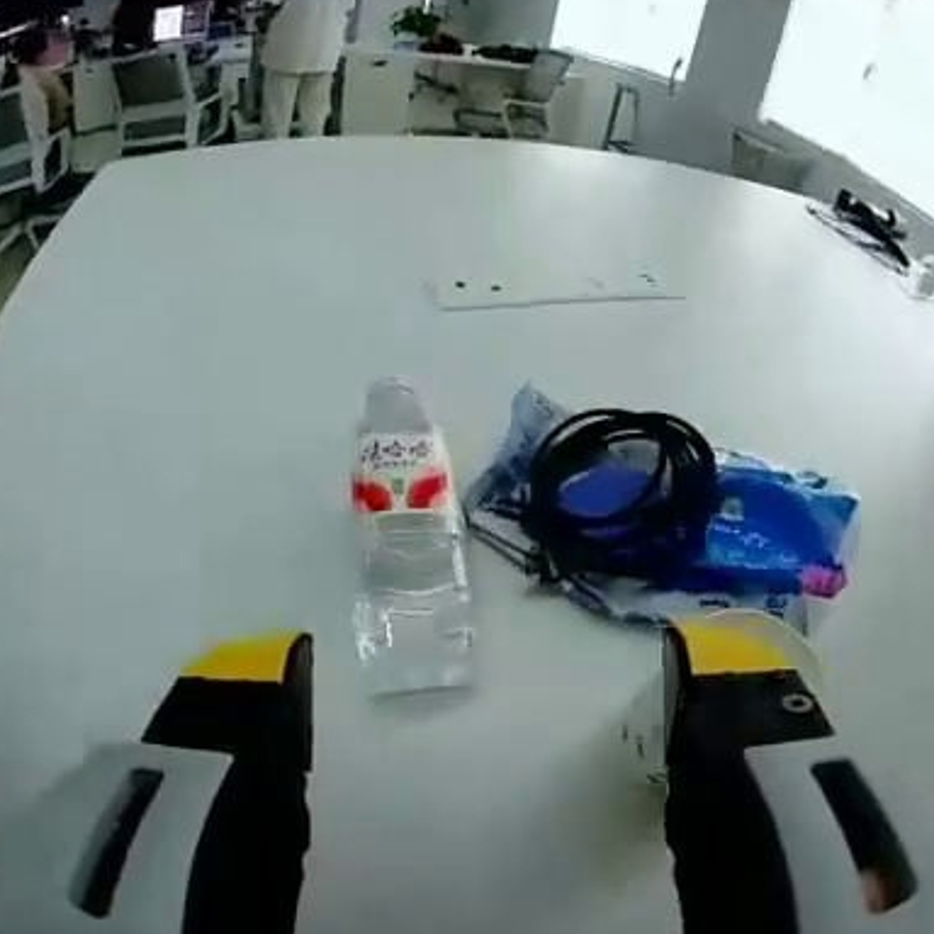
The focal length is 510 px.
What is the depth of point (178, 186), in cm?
57.6
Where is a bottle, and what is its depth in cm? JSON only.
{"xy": [414, 601], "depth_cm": 19.3}
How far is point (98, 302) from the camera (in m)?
0.368
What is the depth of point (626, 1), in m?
2.928
